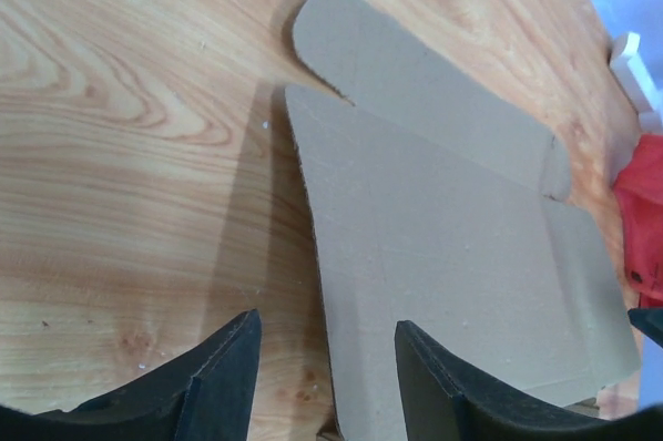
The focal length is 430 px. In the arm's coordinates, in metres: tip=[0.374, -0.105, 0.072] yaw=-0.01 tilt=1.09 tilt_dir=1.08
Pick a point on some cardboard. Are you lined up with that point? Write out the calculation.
Cardboard: at (434, 180)
Going straight down, the gripper lands at: (235, 312)
Offset right in the picture: about 0.131 m
Offset up in the picture: about 0.080 m
Picture right, in the arm's axes = (cos(yaw), sin(yaw)) = (cos(-0.01), sin(-0.01)) = (1.000, -0.010)
Picture up, in the arm's axes = (-sin(yaw), cos(yaw)) = (0.010, 1.000)
Move = offset right * picture right + offset up * picture up = 0.131 * (1.000, -0.010) + 0.080 * (0.010, 1.000) = (0.132, 0.079) m
New position = tip + move = (0.374, -0.105) + (0.132, 0.079) = (0.506, -0.026) m
Length of the move = sqrt(0.132^2 + 0.079^2) = 0.154 m
Lined up (within 0.02 m)? 0.154 >= 0.02, so no
